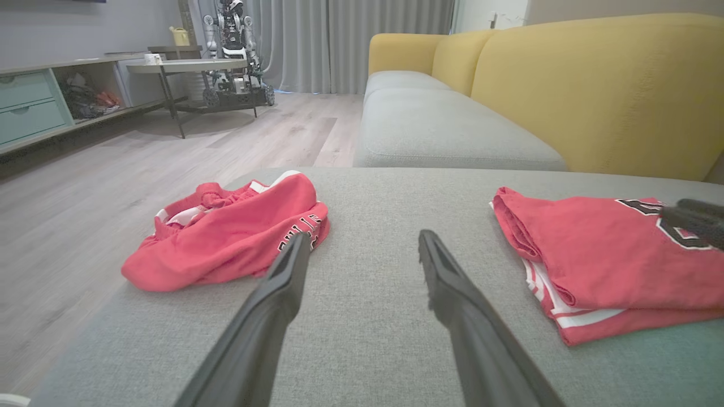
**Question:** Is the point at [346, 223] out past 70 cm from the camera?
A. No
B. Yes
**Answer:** A

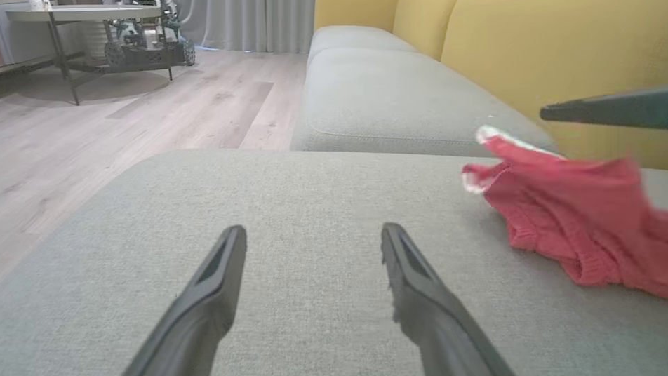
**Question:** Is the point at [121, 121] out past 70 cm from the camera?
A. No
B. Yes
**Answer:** B

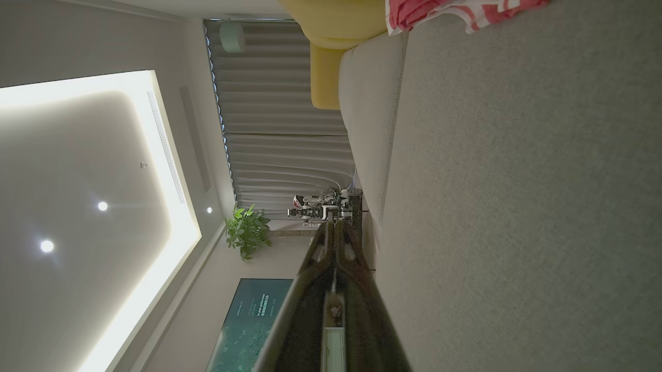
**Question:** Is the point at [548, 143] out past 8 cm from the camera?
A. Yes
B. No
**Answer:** A

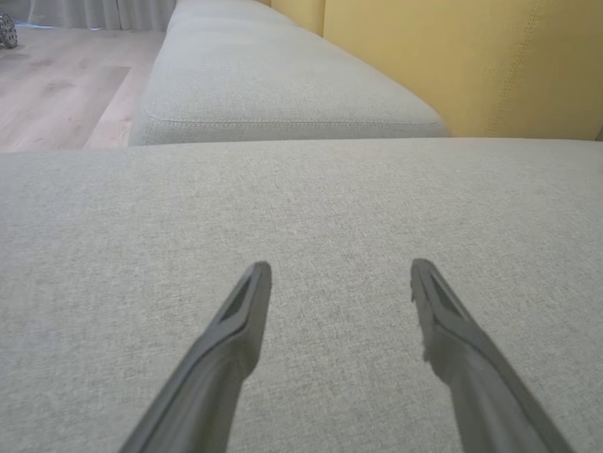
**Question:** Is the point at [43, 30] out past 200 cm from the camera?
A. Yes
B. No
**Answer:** A

